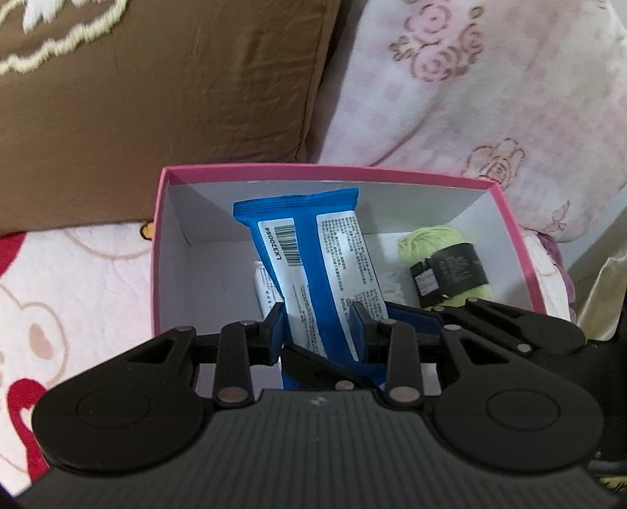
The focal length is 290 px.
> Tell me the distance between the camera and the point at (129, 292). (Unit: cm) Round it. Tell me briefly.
Estimated at 22 cm.
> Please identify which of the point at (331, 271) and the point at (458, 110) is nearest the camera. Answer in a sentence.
The point at (331, 271) is in front.
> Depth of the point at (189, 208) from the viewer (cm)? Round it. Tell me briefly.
About 20 cm.
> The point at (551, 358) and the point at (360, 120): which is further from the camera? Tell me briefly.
The point at (360, 120), I'd say.
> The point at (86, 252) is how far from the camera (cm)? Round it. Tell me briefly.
Depth: 21 cm.
